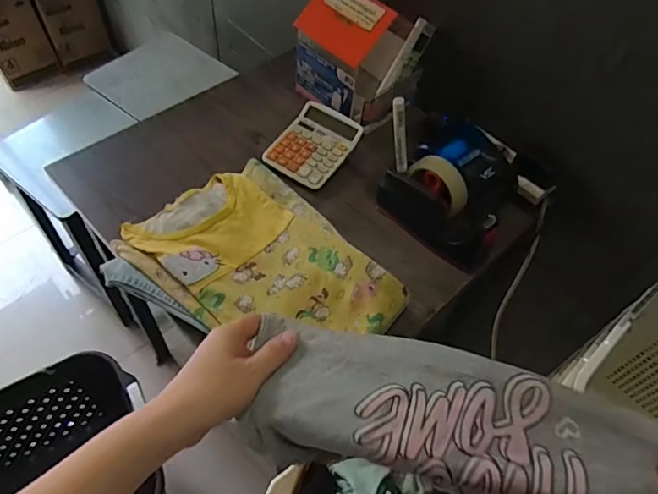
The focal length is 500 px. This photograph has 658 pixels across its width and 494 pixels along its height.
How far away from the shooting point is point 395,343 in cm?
41.5

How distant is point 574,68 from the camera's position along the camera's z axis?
71.1cm

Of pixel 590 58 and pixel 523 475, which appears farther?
pixel 590 58

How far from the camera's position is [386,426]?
0.369 m

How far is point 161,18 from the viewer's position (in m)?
1.778

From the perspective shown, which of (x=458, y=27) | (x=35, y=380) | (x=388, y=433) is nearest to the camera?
(x=388, y=433)

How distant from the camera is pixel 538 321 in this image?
943 millimetres

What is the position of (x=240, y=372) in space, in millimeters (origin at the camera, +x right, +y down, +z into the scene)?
(-69, 99, 390)

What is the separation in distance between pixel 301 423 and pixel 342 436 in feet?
0.107

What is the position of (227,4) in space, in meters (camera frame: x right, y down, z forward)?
(-0.278, -0.660, 1.352)

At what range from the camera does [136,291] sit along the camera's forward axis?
2.186 feet

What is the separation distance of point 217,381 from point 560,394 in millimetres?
260

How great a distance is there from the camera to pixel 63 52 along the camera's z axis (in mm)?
2093

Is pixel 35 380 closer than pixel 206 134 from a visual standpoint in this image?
No

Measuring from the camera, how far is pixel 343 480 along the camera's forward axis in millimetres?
567

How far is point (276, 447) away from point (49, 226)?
1346 millimetres

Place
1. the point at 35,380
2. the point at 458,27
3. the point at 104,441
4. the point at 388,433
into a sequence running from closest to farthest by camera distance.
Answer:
the point at 104,441 → the point at 388,433 → the point at 458,27 → the point at 35,380

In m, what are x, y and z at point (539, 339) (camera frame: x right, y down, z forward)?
(0.403, 0.178, 0.952)

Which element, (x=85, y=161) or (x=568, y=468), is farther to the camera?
(x=85, y=161)

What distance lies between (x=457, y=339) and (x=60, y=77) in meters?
1.990

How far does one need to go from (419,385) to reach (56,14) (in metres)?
2.189

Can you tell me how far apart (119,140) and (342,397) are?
660mm

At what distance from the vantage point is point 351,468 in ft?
1.889
